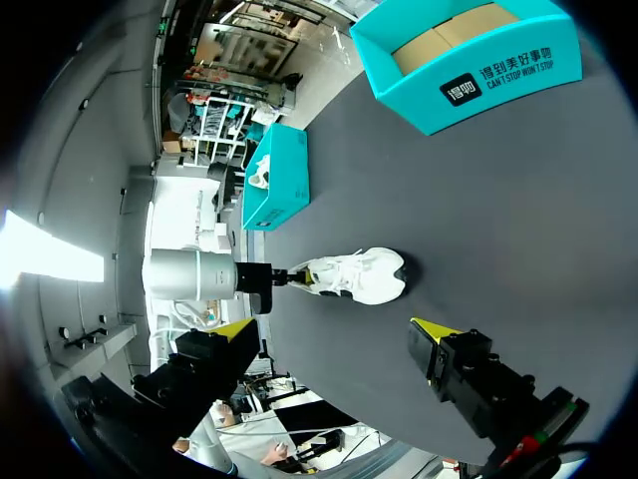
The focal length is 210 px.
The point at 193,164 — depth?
154.9 inches
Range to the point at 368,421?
15.9 inches
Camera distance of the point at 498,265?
9.0 inches
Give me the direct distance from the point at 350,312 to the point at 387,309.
4.6 inches
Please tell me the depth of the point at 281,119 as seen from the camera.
125.9 inches
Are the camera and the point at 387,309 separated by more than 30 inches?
no
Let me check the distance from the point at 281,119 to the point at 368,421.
159.5 inches
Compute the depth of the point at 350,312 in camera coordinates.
19.2 inches
